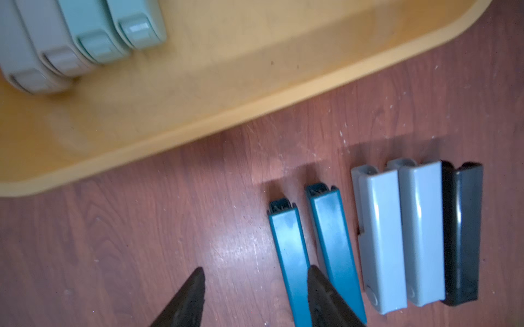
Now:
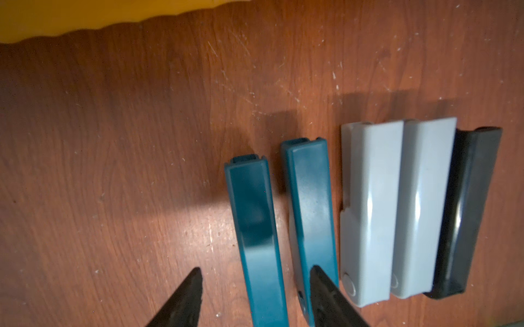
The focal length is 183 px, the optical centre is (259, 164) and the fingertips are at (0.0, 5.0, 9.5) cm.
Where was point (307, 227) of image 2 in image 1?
[331, 252]
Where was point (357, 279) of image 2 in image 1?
[377, 290]
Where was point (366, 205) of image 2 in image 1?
[376, 232]
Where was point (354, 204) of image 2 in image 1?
[367, 231]
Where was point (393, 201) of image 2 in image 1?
[398, 228]
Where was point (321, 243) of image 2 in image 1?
[344, 264]
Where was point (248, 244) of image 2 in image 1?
[288, 266]
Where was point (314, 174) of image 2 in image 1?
[332, 214]
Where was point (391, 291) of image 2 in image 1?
[409, 300]
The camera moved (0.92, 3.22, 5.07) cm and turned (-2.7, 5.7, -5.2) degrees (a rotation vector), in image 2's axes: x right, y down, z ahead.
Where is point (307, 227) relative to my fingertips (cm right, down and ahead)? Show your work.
Same point in image 1: (331, 252)
Lens distortion: small, but non-square pixels can throw off triangulation
Depth ≈ 12.3 cm
Right of the camera ≈ 3.2 cm
Down from the camera ≈ 3.9 cm
Offset = (right, down, depth) − fingertips = (3.2, 3.9, 12.3) − (0.0, 5.0, 9.5) = (3.2, -1.1, 2.8) cm
Would the fingertips close on that exact spot? no
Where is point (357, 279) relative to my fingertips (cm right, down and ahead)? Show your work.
Same point in image 1: (377, 290)
Lens distortion: small, but non-square pixels can throw off triangulation
Depth ≈ 14.4 cm
Right of the camera ≈ 7.7 cm
Down from the camera ≈ 8.4 cm
Offset = (right, down, depth) − fingertips = (7.7, 8.4, 14.4) − (0.0, 5.0, 9.5) = (7.7, 3.4, 4.9) cm
Would the fingertips close on that exact spot? no
